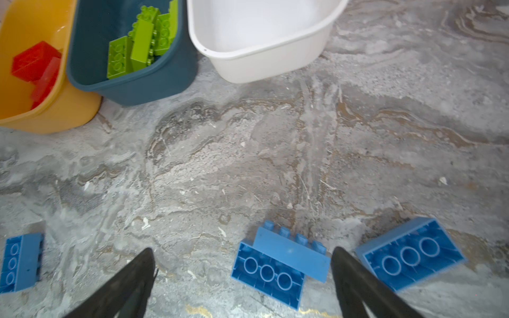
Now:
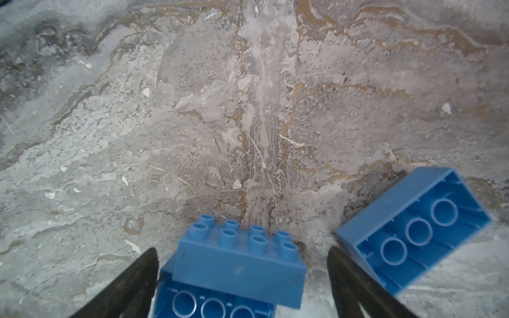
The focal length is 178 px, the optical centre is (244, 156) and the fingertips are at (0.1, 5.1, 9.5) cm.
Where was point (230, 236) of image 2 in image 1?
[286, 232]
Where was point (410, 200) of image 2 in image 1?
[403, 233]
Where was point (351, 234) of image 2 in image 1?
[363, 249]
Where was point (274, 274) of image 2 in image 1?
[311, 258]
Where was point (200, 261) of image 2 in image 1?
[269, 241]
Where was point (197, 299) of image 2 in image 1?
[258, 263]
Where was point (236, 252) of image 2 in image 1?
[289, 240]
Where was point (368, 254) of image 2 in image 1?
[375, 266]
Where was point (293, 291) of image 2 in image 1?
[322, 271]
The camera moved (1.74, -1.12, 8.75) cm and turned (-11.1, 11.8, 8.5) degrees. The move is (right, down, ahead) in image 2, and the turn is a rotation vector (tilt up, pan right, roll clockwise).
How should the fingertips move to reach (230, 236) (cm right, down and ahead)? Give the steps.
In image 1: (286, 232)
Lens distortion: small, but non-square pixels can throw off triangulation
Estimated depth ≈ 9.2 cm
Right of the camera ≈ -0.7 cm
Down from the camera ≈ 3.9 cm
Offset = (right, down, depth) - fingertips = (-0.7, 3.9, 9.2) - (0.1, 5.1, 9.5) = (-0.8, -1.2, -0.3) cm
Between the fingers? maybe
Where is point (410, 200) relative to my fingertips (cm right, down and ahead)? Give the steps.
In image 1: (403, 233)
Lens distortion: small
Without the rotation = (403, 233) rotated by (11.1, -11.8, -8.5) degrees = (347, 170)
Shift in x = 347 - 410 = -63 px
Pixels from centre = 347 - 244 = 103 px
Depth = (focal length · move right - pixels from centre · move ahead) / shift = (178 · 1.74 - 103 · 8.75) / (-63) = (309.72 - 901.25) / (-63) = -591.53 / (-63) = 9.4 cm
Right of the camera = (x - centre x) · depth / focal length = (410 - 244) · 9.4 / 178 = 8.8 cm
Down from the camera = (y - centre y) · depth / focal length = (200 - 156) · 9.4 / 178 = 2.3 cm
Offset = (right, down, depth) - fingertips = (8.8, 2.3, 9.4) - (0.1, 5.1, 9.5) = (8.7, -2.8, -0.1) cm
Between the fingers? no
